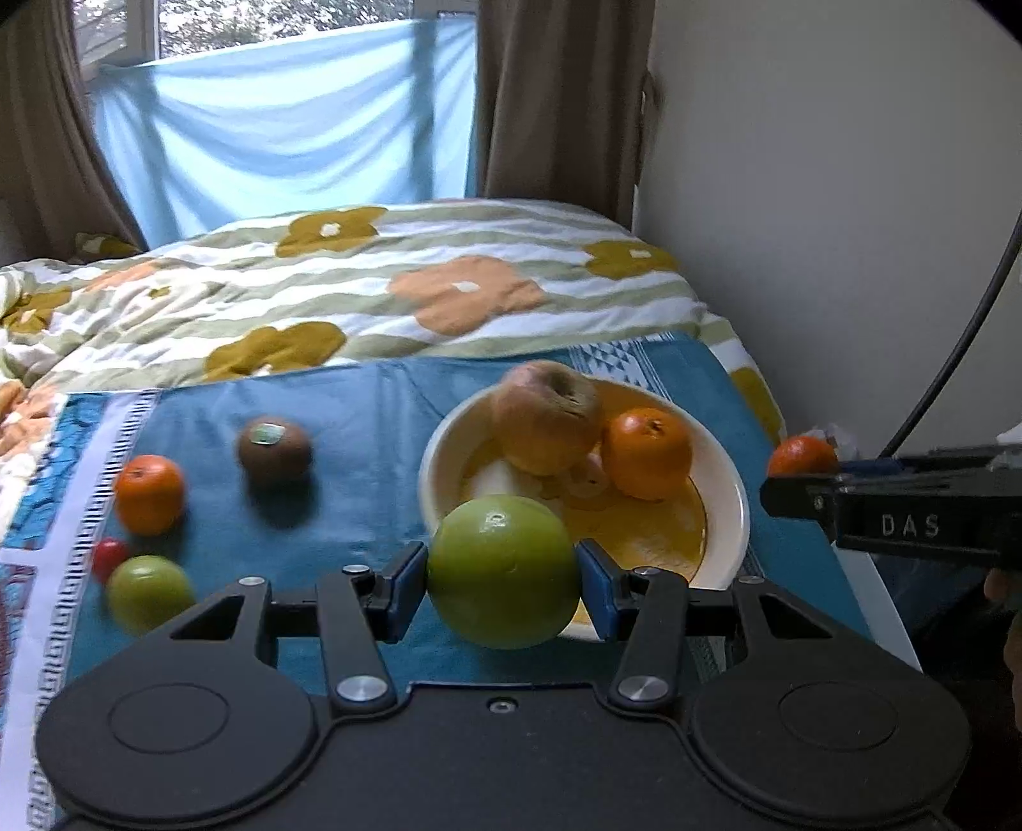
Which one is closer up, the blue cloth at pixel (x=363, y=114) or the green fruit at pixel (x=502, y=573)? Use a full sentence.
Between the blue cloth at pixel (x=363, y=114) and the green fruit at pixel (x=502, y=573), the lens is nearest to the green fruit.
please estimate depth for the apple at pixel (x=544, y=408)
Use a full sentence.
The apple at pixel (x=544, y=408) sits 274 mm from the camera.
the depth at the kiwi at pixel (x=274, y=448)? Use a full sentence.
The picture puts the kiwi at pixel (x=274, y=448) at a depth of 284 mm.
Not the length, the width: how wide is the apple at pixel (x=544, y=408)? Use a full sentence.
Side to side, the width of the apple at pixel (x=544, y=408) is about 67 mm.
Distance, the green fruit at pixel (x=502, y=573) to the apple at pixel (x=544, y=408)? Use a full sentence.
The actual distance between the green fruit at pixel (x=502, y=573) and the apple at pixel (x=544, y=408) is close to 158 mm.
